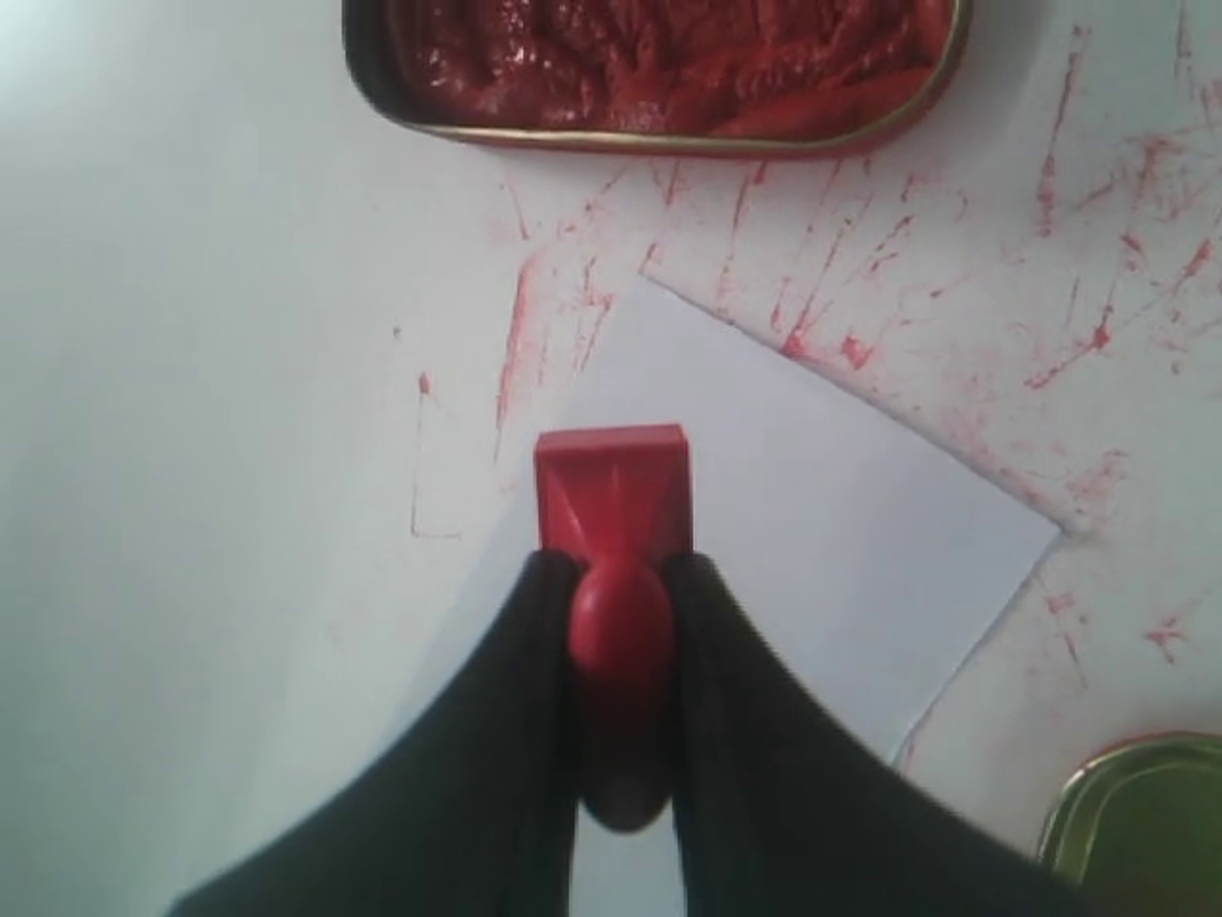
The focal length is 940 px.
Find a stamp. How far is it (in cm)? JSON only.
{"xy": [611, 486], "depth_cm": 11.0}
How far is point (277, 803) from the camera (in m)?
0.26
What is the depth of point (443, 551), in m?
0.23
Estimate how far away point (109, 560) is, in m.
0.28
